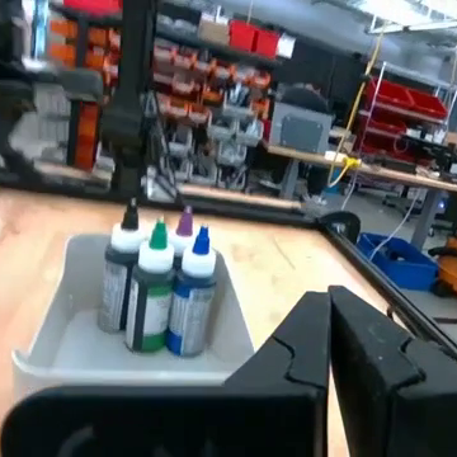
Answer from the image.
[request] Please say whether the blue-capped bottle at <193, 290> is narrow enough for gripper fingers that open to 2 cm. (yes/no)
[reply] no
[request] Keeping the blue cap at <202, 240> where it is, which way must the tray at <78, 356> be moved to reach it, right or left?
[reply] right
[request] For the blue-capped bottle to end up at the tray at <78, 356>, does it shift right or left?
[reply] left
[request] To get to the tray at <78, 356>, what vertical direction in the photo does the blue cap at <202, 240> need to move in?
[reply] down
